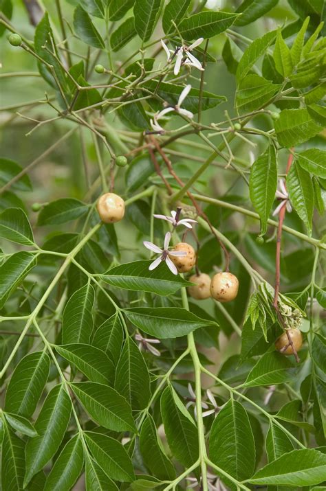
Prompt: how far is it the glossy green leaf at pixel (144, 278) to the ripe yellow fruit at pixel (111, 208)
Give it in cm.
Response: 5.2

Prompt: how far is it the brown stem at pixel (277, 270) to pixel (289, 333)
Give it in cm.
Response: 2.9

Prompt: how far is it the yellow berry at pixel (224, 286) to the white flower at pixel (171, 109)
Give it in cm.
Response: 8.7

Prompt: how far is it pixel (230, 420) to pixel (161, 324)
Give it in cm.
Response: 5.2

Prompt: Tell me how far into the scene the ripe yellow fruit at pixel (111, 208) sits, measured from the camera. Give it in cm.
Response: 45.7

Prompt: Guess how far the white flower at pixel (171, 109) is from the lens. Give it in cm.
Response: 43.3

